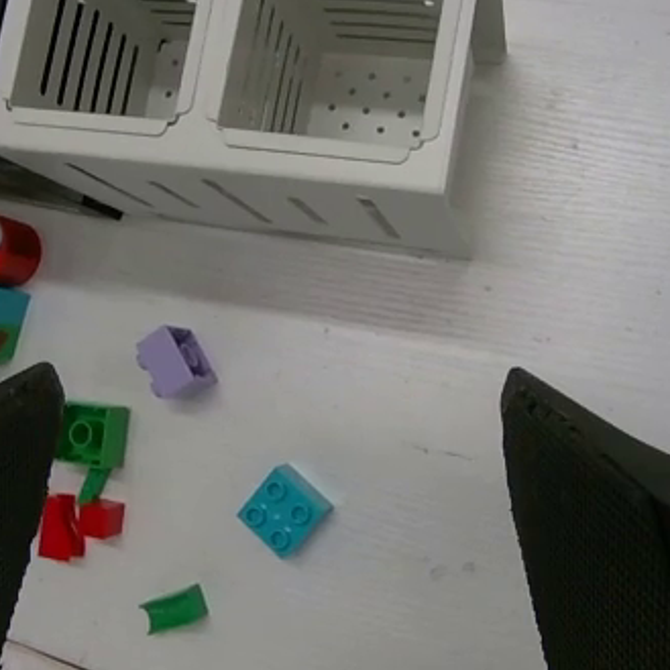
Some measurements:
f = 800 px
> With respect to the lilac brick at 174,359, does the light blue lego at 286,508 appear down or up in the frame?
Down.
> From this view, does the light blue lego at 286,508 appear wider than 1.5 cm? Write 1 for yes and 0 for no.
1
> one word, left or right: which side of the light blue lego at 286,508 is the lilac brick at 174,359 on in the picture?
Left.
